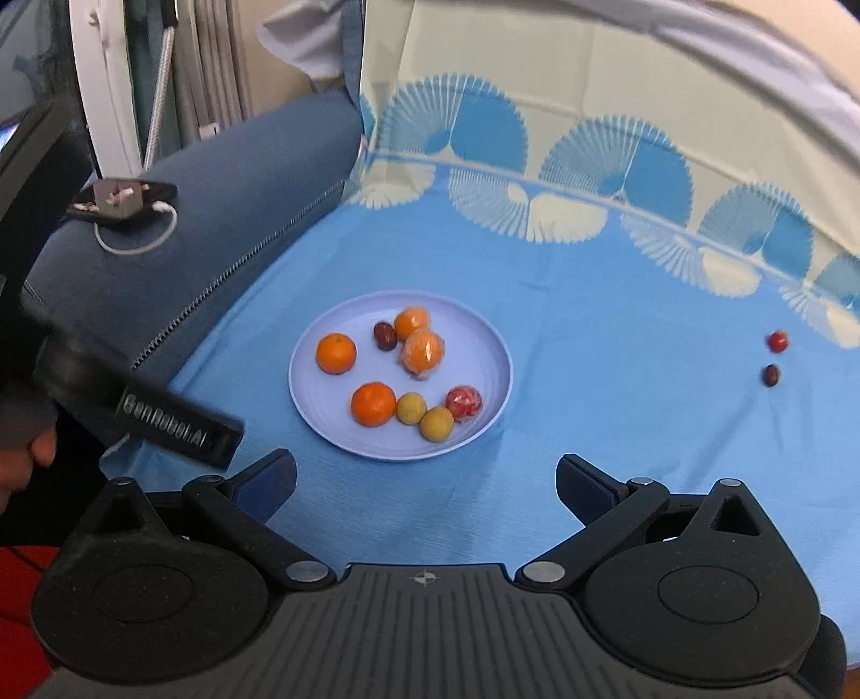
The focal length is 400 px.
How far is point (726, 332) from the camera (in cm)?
43.3
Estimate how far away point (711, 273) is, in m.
0.52
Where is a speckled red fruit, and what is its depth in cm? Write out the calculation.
Pixel: (464, 401)
Edge pixels: (453, 388), (474, 415)
Apparent span = √((474 − 453)² + (415 − 388)²) = 34 px
Real span ≈ 2.9 cm
Distance from the camera = focal length × real span ÷ apparent span = 400 × 2.9 ÷ 34 = 34.1 cm
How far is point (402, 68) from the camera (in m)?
0.57
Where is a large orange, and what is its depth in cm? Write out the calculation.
Pixel: (374, 404)
Edge pixels: (357, 420), (389, 387)
Apparent span = √((389 − 357)² + (420 − 387)²) = 46 px
Real span ≈ 3.9 cm
Distance from the camera = focal length × real span ÷ apparent span = 400 × 3.9 ÷ 46 = 33.9 cm
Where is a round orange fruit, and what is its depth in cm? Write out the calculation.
Pixel: (336, 350)
Edge pixels: (315, 353), (356, 353)
Apparent span = 356 − 315 = 41 px
Real span ≈ 3.9 cm
Distance from the camera = focal length × real span ÷ apparent span = 400 × 3.9 ÷ 41 = 38.0 cm
